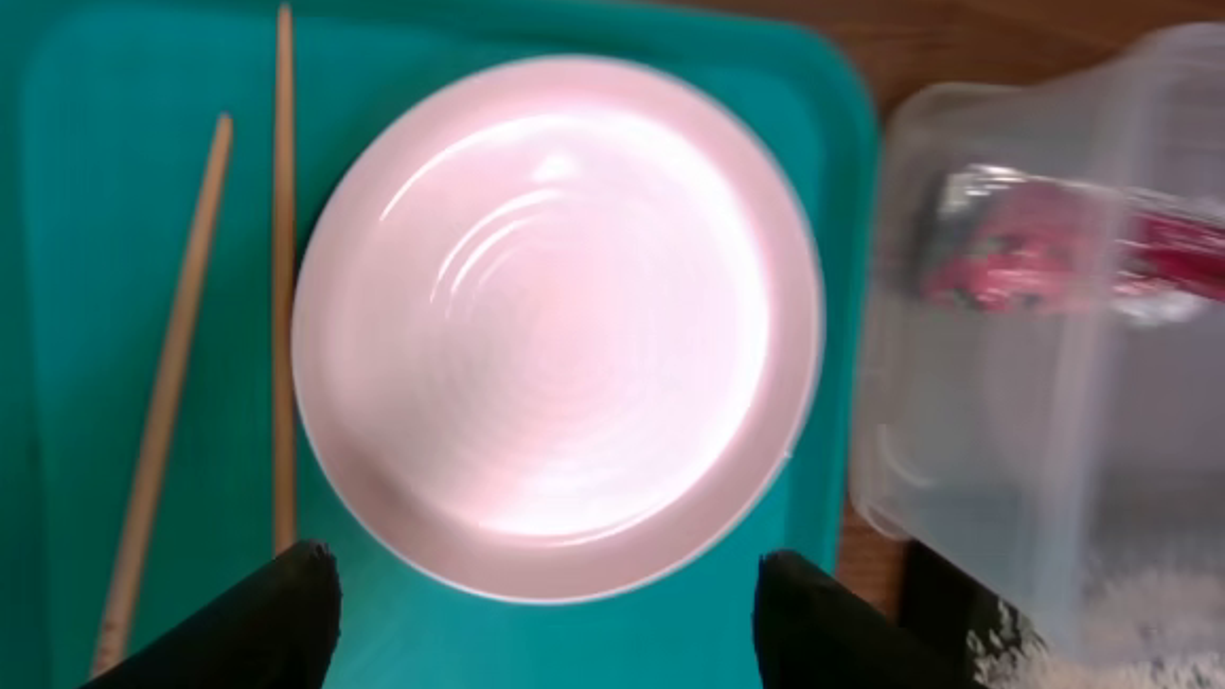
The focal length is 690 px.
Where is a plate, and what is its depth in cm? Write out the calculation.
Position in the image: (558, 331)
Opposite edges: (556, 58), (556, 603)
Apparent size = 603 - 58 = 545 px
Actual size ~ 18.9 cm
Distance = focal length * actual size / apparent size = 690 * 18.9 / 545 = 23.9 cm
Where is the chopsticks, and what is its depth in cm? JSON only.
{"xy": [282, 268], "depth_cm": 22.7}
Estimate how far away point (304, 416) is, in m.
0.216
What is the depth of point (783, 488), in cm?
28.7
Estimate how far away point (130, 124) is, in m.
0.210
